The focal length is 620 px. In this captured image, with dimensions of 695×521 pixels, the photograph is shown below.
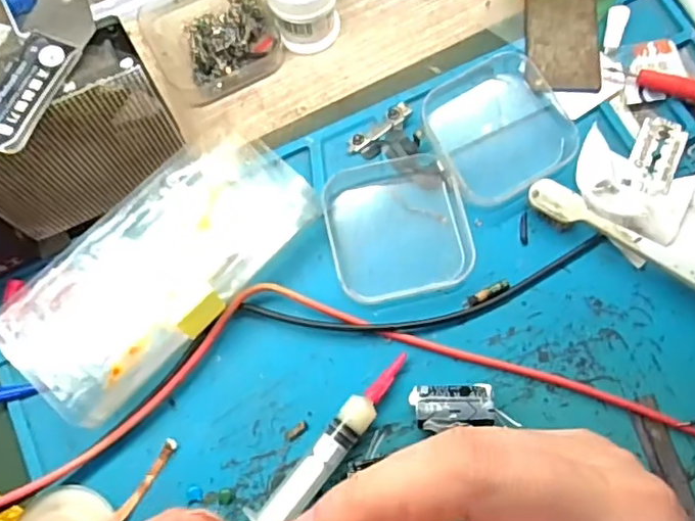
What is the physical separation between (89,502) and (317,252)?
0.141 m

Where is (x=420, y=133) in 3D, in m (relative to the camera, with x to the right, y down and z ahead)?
(0.036, -0.061, 0.296)

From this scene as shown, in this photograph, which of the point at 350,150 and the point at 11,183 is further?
the point at 350,150

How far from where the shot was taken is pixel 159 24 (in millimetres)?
336

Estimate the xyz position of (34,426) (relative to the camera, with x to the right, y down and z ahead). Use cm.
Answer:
(-13.5, 7.2, 27.7)

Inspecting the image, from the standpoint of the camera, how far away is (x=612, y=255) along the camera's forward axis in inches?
11.16

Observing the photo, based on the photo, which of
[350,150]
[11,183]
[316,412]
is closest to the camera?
[11,183]

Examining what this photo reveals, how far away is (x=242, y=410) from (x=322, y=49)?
0.619ft

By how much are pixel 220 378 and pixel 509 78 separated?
0.200 meters

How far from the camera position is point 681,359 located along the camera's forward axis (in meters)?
0.269

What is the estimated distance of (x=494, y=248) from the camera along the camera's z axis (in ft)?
0.946

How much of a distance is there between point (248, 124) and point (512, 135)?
0.133 metres

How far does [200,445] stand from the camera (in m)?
0.269

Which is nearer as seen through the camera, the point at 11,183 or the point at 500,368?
the point at 11,183

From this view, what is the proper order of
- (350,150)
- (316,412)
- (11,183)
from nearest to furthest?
(11,183) → (316,412) → (350,150)

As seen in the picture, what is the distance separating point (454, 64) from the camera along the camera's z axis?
0.315 meters

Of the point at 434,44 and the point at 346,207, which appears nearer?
the point at 346,207

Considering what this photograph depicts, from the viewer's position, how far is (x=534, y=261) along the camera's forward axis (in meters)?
0.286

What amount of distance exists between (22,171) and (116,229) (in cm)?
4.0

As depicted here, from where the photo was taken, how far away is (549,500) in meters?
0.149

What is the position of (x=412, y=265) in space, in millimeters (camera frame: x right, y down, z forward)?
(31, 2, 288)

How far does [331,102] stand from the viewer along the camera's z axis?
1.049 ft

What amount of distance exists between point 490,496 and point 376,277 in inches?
5.80
